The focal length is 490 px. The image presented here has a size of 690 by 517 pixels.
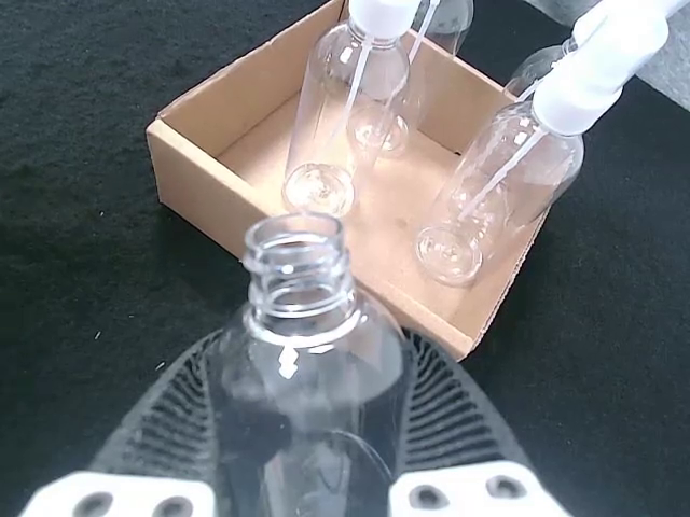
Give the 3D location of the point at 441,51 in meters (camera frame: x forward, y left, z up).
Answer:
(0.235, -0.049, 0.097)

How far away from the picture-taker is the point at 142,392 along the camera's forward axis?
19.2 centimetres

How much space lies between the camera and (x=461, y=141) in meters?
0.29

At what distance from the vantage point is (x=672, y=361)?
256 millimetres

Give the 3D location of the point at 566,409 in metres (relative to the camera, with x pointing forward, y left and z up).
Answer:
(0.230, -0.106, -0.073)

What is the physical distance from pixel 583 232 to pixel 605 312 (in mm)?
50

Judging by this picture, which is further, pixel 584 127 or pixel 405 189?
pixel 405 189

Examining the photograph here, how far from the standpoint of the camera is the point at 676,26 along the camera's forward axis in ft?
1.23

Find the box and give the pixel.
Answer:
[216, 161]

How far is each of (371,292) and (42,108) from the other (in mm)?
190

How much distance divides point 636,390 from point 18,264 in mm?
291

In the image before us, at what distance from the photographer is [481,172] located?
213 mm

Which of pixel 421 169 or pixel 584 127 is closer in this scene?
pixel 584 127

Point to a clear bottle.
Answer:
[302, 344]

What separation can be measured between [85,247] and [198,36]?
5.80 inches

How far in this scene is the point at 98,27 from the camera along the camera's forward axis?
27.4 centimetres

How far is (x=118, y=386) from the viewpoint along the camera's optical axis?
19.2cm

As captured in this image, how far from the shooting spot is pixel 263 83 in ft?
0.82
